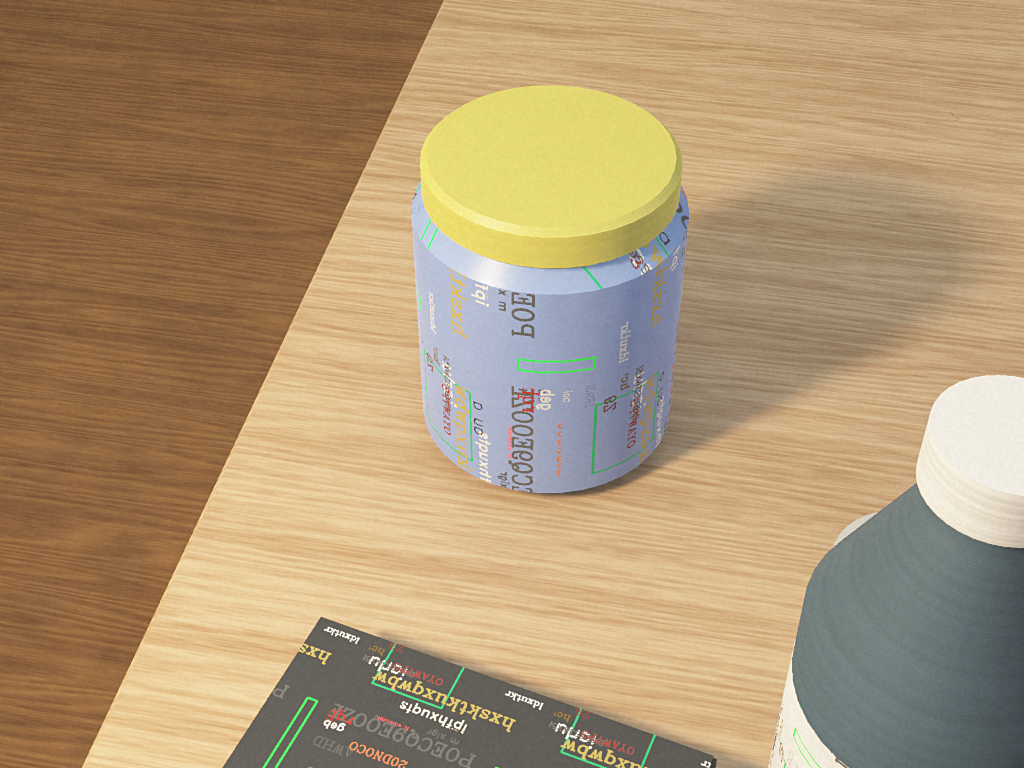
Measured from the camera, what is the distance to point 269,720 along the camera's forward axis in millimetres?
406

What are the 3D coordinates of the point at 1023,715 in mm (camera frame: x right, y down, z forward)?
(94, 61, 272)

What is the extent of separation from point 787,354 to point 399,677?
0.680 ft

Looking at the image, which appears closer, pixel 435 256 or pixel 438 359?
pixel 435 256

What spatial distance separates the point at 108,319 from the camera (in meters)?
1.745

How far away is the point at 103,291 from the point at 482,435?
4.587 feet

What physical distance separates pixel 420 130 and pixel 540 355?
0.237 meters

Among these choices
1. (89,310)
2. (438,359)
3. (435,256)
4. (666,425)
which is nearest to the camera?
(435,256)

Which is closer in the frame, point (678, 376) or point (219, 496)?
point (219, 496)

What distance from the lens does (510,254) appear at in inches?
16.75

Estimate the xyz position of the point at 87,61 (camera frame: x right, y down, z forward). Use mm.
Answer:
(-622, -472, 2168)

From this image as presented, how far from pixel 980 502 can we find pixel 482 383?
22.7cm

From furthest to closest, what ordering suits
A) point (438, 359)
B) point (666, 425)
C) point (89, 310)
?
1. point (89, 310)
2. point (666, 425)
3. point (438, 359)

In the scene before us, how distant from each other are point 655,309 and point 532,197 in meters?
0.054

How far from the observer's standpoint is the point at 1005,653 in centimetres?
26.8

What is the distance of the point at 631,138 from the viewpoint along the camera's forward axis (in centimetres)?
45.2

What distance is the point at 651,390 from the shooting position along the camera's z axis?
1.561 feet

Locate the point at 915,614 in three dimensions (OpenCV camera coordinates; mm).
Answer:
(74, 42, 271)

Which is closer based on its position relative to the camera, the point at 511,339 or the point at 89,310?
the point at 511,339

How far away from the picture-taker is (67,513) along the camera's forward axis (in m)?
1.521

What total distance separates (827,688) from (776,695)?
15.2 cm

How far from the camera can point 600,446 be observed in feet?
1.563

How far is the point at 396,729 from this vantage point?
40.4 cm
